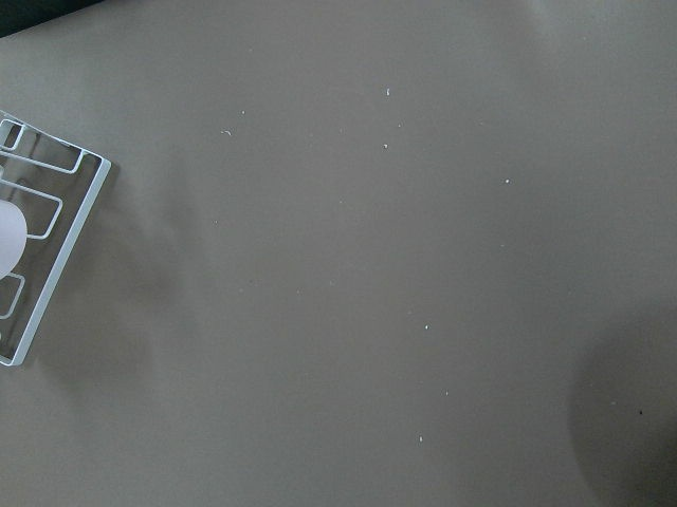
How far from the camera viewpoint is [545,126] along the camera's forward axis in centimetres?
45.7

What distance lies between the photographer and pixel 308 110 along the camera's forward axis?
0.49 m

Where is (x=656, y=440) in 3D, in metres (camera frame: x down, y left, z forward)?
(0.155, -0.266, 0.410)

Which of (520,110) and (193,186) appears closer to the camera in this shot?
(520,110)

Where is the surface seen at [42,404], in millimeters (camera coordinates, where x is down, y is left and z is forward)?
(145, 291, 482)

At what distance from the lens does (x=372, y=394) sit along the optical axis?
0.44 m

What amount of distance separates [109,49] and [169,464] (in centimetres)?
43.1

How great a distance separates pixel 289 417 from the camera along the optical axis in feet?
1.48

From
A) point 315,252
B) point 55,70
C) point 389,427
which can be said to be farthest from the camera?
point 55,70

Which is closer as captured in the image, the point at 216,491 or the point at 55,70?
the point at 216,491

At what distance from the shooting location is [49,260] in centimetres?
49.8

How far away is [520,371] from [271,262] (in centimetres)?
24.7

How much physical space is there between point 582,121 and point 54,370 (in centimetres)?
55.9

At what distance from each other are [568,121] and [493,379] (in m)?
0.25

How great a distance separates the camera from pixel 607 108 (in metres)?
0.45

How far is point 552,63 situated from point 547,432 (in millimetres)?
337

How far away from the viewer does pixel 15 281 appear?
49.7cm

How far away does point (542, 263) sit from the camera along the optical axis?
44.1 cm

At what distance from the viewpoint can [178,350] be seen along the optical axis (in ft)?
1.55

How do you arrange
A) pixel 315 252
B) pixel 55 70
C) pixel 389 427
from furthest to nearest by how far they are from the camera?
pixel 55 70, pixel 315 252, pixel 389 427

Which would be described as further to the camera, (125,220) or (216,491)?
(125,220)

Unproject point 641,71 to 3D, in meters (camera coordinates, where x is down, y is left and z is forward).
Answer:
(-0.171, -0.279, 0.452)

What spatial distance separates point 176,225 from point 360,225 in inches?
7.22
